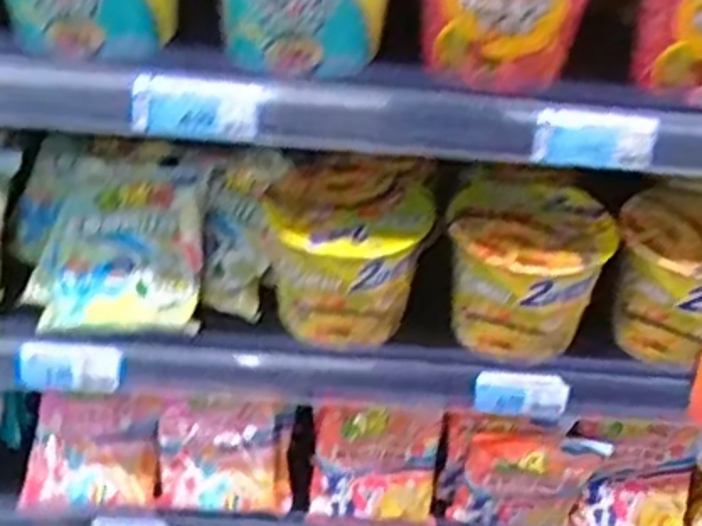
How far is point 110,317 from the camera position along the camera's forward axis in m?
0.78

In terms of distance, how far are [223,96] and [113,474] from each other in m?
0.44

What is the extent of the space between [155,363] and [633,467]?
47.0cm

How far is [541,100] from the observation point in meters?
0.66

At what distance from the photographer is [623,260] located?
0.77 meters

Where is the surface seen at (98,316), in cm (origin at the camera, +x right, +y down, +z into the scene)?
(-20.5, 4.3, 78.4)

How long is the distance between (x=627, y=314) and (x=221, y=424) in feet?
1.30

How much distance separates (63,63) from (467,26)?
0.894 ft

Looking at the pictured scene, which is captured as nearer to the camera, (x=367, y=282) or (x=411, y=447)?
(x=367, y=282)

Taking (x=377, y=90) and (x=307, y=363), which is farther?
(x=307, y=363)

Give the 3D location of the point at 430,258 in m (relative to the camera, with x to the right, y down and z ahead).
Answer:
(0.068, -0.004, 0.816)

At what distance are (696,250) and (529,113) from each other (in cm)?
21.6

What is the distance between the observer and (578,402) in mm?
807

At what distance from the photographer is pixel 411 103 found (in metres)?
0.66

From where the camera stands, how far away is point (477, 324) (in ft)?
2.61

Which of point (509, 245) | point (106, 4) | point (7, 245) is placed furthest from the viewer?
point (7, 245)

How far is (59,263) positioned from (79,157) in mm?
117

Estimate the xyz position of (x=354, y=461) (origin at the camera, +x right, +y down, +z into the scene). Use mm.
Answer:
(3, 188, 898)

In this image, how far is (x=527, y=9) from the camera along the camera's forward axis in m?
0.62

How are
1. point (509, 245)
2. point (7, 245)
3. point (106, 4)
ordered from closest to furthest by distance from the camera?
point (106, 4), point (509, 245), point (7, 245)

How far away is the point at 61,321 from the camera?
793mm

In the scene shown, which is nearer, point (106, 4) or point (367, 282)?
point (106, 4)

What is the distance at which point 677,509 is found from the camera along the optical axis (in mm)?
916
